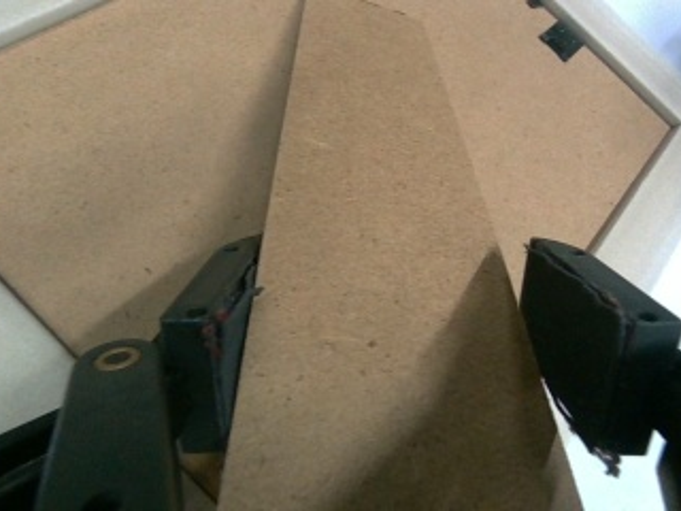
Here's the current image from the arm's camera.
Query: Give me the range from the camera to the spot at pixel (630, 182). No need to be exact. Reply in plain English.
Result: The distance from the camera to the spot at pixel (630, 182) is 17 centimeters.
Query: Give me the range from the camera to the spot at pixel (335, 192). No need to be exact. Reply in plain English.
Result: The distance from the camera to the spot at pixel (335, 192) is 10 centimeters.
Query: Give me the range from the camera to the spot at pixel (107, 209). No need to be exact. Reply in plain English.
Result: The distance from the camera to the spot at pixel (107, 209) is 13 centimeters.
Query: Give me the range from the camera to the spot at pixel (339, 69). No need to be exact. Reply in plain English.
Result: The distance from the camera to the spot at pixel (339, 69) is 14 centimeters.
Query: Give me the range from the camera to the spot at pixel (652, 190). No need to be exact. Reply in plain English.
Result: The distance from the camera to the spot at pixel (652, 190) is 17 centimeters.
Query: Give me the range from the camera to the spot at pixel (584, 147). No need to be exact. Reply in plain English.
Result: The distance from the camera to the spot at pixel (584, 147) is 17 centimeters.
